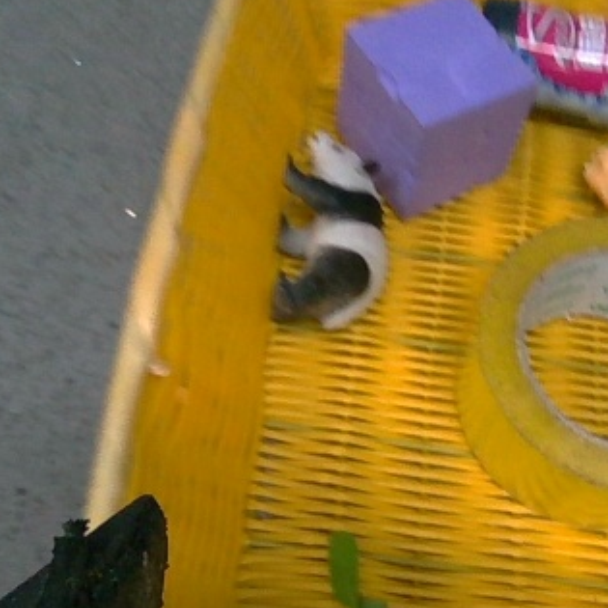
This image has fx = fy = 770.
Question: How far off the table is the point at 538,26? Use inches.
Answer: It's 2.0 inches up.

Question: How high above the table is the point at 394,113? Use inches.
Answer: It's 2.5 inches up.

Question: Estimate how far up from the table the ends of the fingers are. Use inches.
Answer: The tips are 7.3 inches up.

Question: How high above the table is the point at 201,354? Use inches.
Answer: Its height is 1.7 inches.

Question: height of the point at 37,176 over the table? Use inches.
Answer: Its height is 0.0 inches.

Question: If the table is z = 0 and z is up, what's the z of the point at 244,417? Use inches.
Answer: It's 0.7 inches up.

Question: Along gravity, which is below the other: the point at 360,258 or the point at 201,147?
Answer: The point at 360,258 is lower.

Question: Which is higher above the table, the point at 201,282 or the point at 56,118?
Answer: It's the point at 201,282.

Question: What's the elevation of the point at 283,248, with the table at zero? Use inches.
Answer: Its height is 0.7 inches.

